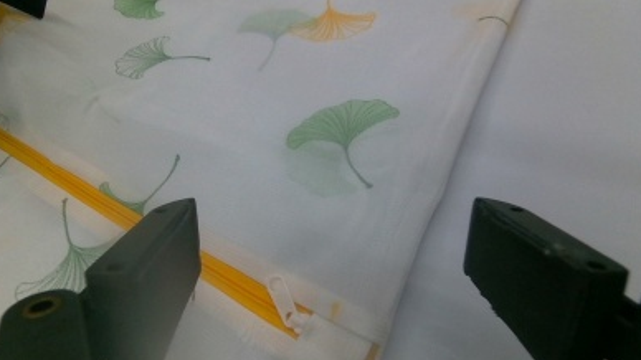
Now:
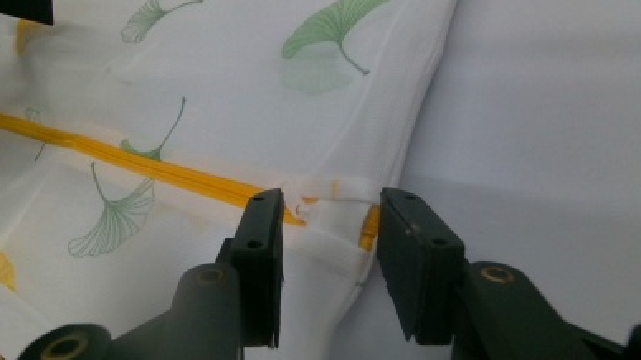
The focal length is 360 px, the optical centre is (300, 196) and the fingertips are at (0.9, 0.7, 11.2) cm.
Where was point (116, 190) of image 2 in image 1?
[86, 236]
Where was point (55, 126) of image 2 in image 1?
[26, 142]
